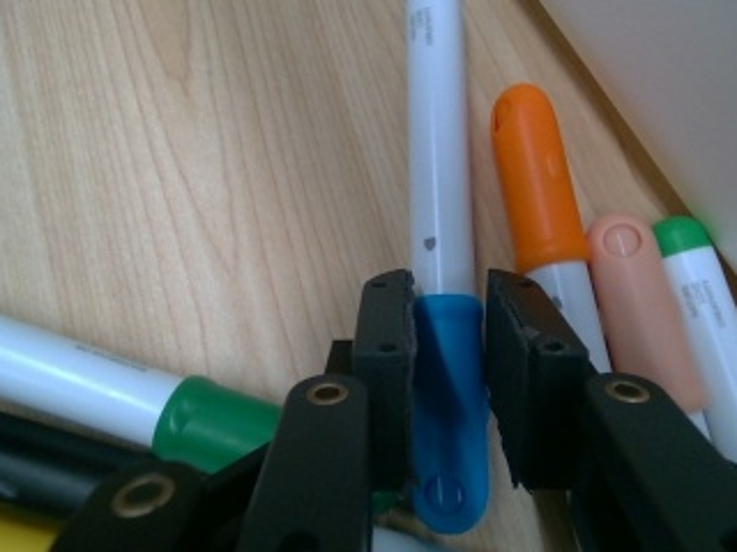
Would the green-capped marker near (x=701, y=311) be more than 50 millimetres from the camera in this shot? Yes.
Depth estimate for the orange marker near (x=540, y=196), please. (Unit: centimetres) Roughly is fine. Depth: 11 centimetres.
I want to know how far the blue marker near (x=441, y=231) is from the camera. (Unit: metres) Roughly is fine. That's 0.10 metres.
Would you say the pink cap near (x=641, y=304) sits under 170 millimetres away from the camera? Yes.
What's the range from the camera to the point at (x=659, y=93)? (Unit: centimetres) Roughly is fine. Approximately 11 centimetres.
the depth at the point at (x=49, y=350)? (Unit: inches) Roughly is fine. The point at (x=49, y=350) sits about 4 inches away.
